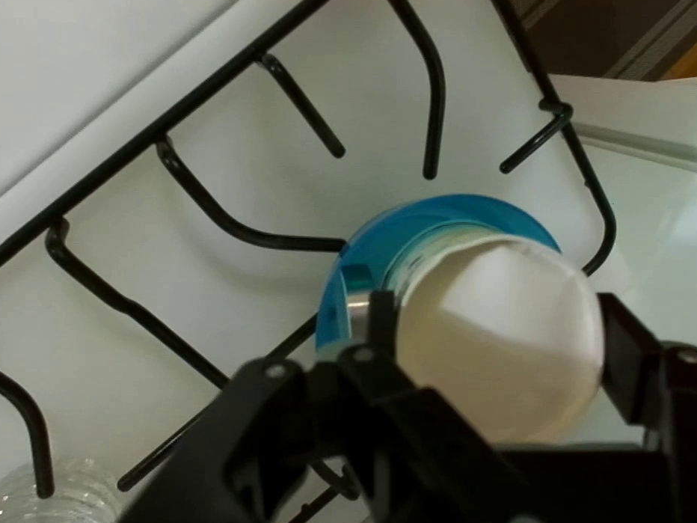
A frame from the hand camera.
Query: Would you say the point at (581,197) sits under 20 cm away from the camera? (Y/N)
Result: N
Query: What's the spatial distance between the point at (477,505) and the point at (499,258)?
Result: ~9.9 cm
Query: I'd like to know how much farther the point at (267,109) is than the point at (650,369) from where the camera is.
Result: 14.6 cm, approximately.
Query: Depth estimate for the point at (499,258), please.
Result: Its depth is about 16.0 cm.
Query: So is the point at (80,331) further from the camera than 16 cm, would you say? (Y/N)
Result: Y
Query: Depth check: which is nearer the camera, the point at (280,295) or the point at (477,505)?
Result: The point at (477,505), I think.
